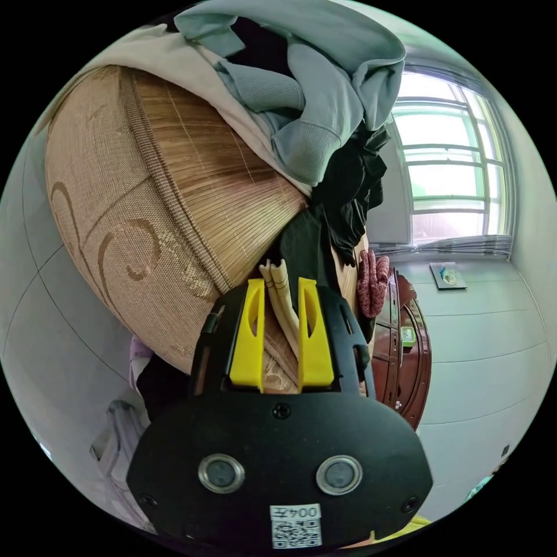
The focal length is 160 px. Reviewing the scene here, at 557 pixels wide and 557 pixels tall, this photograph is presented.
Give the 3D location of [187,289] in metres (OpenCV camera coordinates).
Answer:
(-0.116, 0.007, 0.181)

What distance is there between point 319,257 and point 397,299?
237.6 cm

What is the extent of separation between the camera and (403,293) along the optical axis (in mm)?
2357

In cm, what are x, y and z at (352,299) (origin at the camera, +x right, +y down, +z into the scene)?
(47.1, 10.6, 103.2)

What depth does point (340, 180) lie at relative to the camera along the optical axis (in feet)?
1.402

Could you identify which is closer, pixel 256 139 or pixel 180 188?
pixel 180 188

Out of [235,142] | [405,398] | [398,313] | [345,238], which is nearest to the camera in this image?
[235,142]

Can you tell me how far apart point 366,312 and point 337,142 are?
1299 mm

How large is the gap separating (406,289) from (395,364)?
1584mm

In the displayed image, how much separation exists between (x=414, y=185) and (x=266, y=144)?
3611 mm

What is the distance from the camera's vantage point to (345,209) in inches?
23.08

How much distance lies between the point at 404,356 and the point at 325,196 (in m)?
2.157

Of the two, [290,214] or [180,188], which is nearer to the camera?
[180,188]

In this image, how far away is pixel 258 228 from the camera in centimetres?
27.9

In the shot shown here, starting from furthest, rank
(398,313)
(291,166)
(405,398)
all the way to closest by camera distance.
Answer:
(398,313) → (405,398) → (291,166)

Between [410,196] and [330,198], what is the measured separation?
3.205 m

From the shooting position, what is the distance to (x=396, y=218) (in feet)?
8.589

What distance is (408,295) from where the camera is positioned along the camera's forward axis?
2308 mm

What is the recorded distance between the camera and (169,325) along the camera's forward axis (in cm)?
18.9

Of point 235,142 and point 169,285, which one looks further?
point 235,142

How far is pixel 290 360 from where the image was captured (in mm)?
325

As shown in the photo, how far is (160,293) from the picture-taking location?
16.8 centimetres

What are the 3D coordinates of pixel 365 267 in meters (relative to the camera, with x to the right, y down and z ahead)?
(0.682, -0.126, 1.228)
